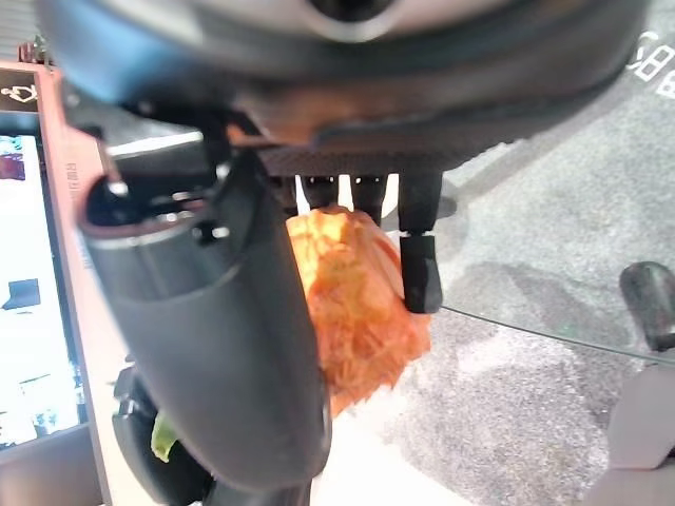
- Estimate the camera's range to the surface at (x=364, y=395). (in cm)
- About 11.5 centimeters.
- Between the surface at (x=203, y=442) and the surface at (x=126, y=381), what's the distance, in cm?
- About 14.2 centimeters.
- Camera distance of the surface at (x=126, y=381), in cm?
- About 17.7 centimeters.
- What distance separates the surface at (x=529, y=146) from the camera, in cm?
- About 54.5 centimeters.
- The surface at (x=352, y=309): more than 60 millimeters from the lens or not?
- Yes.
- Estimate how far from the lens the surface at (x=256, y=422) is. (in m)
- About 0.067 meters.
